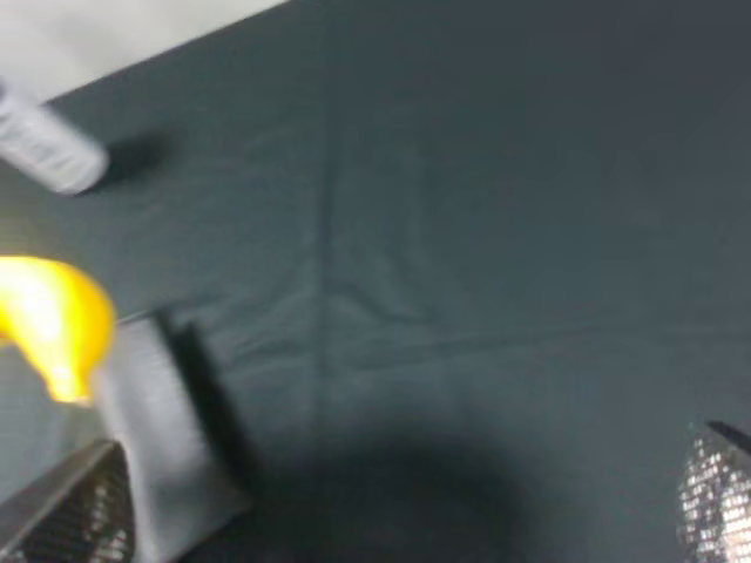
Looking down the gripper's axis, how far ahead of the tips is the banana at x=59, y=316? Reply in plain English.
17.5 cm ahead.
what sideways move puts the gripper in line with the banana at x=59, y=316? Reply in plain English.
Looks like 13.6 cm to the left.
